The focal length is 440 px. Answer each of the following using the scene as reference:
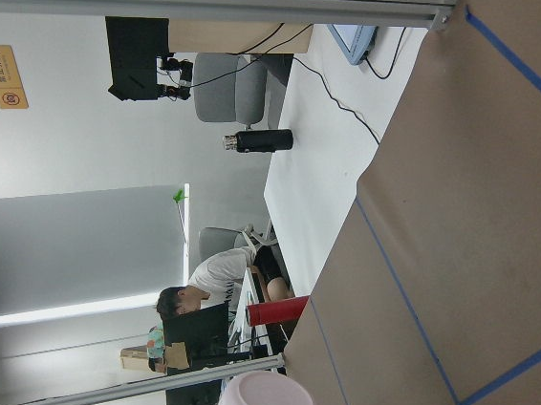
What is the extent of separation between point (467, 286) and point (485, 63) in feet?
0.924

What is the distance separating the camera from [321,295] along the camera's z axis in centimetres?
108.0

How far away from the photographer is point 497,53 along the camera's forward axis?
497mm

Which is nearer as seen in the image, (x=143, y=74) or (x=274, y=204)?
(x=143, y=74)

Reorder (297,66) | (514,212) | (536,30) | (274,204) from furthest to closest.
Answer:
(274,204) > (297,66) > (514,212) > (536,30)

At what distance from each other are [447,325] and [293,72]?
98.7 centimetres

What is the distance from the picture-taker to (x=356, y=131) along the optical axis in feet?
3.454

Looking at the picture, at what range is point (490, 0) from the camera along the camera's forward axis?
19.61 inches

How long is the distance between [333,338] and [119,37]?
91.2 cm

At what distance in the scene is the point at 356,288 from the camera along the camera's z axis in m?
0.898

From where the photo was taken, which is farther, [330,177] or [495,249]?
[330,177]

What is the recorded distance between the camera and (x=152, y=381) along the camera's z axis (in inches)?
51.82

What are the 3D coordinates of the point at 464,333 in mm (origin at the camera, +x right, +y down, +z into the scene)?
(262, 178, 594)

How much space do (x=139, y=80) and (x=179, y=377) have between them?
872 millimetres

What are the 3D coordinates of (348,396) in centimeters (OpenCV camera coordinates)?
(17.4, 43.5, 98.5)

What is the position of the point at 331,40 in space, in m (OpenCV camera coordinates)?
(0.155, -0.414, 1.127)

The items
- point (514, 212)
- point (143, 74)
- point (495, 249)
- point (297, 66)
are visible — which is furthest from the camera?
point (297, 66)

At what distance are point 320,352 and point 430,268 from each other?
561 mm

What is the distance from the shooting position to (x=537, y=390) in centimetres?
48.4

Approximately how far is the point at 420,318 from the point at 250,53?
87.1 centimetres

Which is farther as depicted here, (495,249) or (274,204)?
(274,204)

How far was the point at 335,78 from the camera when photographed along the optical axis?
112.5cm

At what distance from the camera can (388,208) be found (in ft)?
2.449
